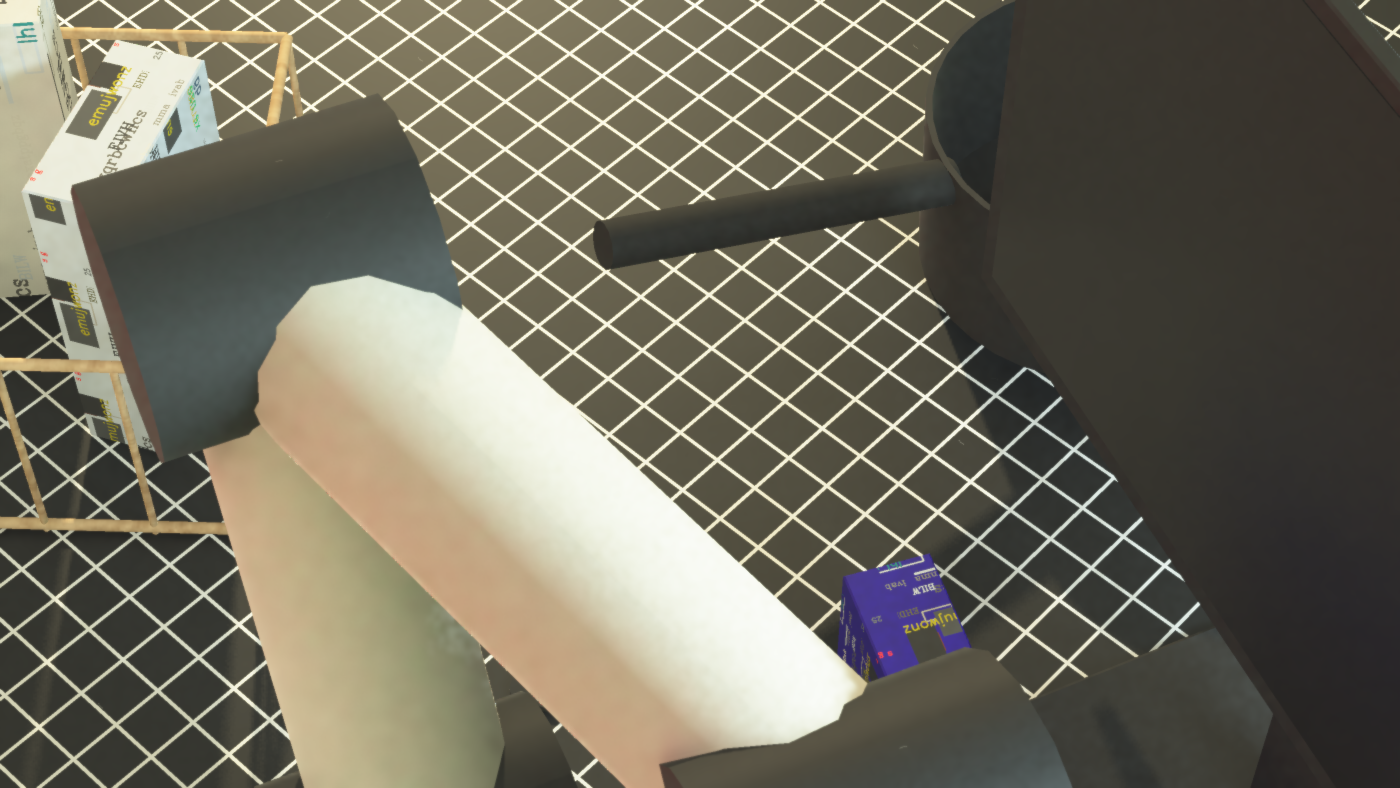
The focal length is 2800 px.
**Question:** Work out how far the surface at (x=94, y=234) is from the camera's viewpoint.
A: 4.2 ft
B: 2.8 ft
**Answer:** B: 2.8 ft

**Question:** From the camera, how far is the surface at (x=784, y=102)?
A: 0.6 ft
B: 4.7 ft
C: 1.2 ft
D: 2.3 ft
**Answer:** B: 4.7 ft

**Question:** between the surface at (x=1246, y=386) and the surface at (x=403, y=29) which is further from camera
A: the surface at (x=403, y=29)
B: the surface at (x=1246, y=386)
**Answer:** A: the surface at (x=403, y=29)

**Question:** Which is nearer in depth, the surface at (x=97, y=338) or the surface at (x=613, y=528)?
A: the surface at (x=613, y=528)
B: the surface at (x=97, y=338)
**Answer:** A: the surface at (x=613, y=528)

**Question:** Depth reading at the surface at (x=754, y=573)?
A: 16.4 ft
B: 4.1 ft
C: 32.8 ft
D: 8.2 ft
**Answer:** B: 4.1 ft

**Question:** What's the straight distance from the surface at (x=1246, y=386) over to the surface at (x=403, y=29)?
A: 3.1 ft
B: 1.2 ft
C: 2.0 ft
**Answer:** C: 2.0 ft

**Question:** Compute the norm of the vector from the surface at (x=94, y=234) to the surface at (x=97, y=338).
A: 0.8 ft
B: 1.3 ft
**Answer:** B: 1.3 ft

